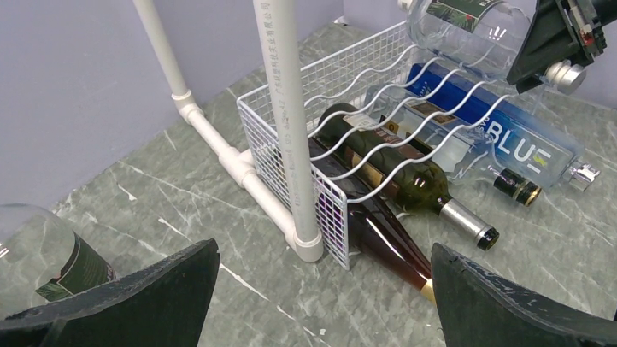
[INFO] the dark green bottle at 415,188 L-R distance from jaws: 4 inches to the right
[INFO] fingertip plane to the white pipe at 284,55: 6 inches
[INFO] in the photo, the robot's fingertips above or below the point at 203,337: above
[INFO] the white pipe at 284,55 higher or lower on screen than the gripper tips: higher
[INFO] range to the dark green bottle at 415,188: 18 inches
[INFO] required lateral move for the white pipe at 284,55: left
